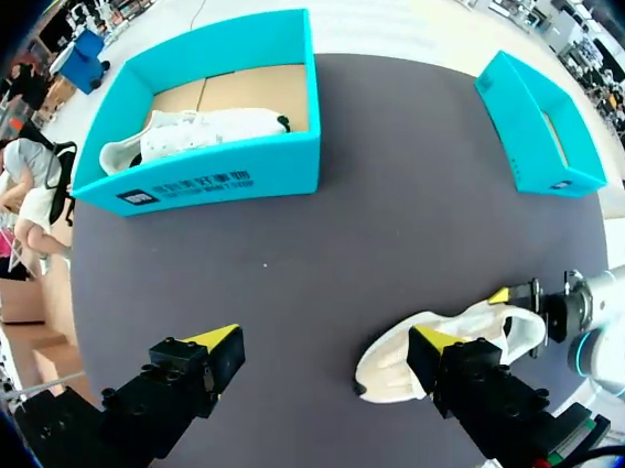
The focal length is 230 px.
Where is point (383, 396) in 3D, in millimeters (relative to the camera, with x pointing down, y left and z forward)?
(193, -81, 217)

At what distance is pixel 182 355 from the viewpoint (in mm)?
63

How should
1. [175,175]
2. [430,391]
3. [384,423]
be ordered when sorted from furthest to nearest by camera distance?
[384,423]
[175,175]
[430,391]

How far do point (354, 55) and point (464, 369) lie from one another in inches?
21.65

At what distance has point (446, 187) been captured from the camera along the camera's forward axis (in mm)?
333

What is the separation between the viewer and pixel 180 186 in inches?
10.02

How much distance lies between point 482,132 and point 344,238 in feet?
1.24

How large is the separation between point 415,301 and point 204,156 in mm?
321

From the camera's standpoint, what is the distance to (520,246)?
1.027ft

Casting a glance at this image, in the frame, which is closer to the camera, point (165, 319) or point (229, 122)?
point (229, 122)

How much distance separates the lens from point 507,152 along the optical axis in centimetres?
34.1

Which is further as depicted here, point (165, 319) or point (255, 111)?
point (165, 319)

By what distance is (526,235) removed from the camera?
316 mm

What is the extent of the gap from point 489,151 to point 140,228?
67.5 centimetres

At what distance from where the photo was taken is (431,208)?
0.33 m

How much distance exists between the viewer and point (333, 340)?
29.5cm

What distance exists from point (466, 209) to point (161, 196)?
0.47 metres

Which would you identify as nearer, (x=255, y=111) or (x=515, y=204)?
(x=255, y=111)

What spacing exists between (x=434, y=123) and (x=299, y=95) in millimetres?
253

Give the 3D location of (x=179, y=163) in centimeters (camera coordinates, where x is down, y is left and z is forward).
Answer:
(-7.2, 13.7, 20.3)

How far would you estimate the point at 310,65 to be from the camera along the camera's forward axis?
8.44 inches

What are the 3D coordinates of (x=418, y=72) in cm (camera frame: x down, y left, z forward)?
(-36.2, -22.6, 38.5)

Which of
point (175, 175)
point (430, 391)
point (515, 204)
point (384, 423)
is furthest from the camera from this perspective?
point (515, 204)
